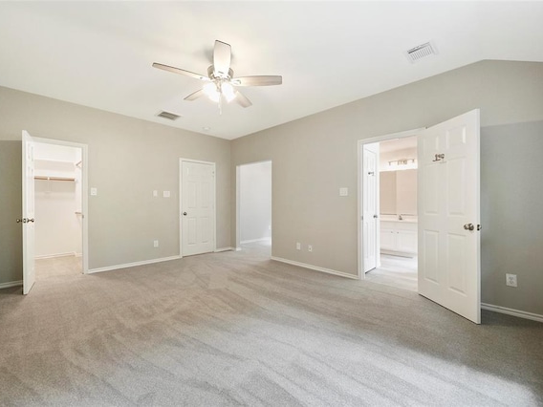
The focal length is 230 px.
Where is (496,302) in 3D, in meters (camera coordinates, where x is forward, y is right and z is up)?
(2.57, 2.44, -1.07)

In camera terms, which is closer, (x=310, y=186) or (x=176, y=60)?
(x=176, y=60)

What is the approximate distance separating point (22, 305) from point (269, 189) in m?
6.15

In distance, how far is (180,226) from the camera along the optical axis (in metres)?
5.01

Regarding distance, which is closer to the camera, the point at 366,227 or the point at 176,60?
the point at 176,60

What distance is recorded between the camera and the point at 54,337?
2.04 meters

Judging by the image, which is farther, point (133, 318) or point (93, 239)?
point (93, 239)

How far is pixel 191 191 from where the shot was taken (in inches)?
207

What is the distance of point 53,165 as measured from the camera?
512 centimetres

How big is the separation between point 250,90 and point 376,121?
1.88 metres

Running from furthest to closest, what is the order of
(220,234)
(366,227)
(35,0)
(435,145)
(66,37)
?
(220,234) > (366,227) > (435,145) > (66,37) > (35,0)

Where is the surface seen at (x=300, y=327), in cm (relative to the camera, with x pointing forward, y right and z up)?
(224, 28, -118)

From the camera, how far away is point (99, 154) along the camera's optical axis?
13.2ft

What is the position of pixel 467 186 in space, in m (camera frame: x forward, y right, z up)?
(2.42, 2.01, 0.17)

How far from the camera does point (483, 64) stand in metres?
2.61

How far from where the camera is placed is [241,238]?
22.7 ft

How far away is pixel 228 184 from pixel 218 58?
389 cm

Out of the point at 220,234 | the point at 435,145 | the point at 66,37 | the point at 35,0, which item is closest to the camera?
the point at 35,0

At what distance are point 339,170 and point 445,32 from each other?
2054 millimetres

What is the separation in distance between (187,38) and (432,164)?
3.02m

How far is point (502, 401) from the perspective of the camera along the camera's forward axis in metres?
1.41

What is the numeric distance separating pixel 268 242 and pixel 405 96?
5.19 m

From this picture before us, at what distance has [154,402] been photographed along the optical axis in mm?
1373
